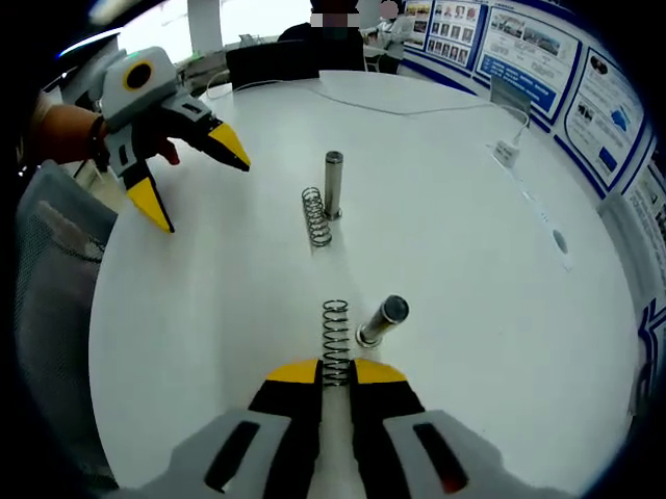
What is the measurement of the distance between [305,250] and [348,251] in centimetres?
3.1

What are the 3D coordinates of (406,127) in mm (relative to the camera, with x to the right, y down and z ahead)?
(105, -198, 279)

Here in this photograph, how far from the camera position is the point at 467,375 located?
116mm

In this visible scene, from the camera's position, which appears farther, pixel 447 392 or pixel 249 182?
pixel 249 182

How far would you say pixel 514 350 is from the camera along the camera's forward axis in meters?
0.123

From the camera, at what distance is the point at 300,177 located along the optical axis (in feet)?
0.658

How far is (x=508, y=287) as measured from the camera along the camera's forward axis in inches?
5.97

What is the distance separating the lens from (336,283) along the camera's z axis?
147 mm

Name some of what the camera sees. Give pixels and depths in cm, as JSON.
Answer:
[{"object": "short upright grey metal pin", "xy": [380, 323], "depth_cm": 8.9}, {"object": "small coiled steel spring", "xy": [333, 333], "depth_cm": 13.0}]

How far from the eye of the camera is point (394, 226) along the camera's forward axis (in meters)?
0.175

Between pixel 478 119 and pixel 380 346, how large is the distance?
577 mm

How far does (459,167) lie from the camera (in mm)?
235

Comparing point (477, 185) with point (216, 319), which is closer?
point (216, 319)

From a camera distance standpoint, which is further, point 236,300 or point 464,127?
point 464,127

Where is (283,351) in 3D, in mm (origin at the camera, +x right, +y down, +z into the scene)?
(-32, 57, 122)

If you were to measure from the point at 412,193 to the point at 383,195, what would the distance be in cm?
3.1

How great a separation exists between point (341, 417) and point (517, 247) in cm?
22.9

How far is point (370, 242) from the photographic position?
16.6 centimetres
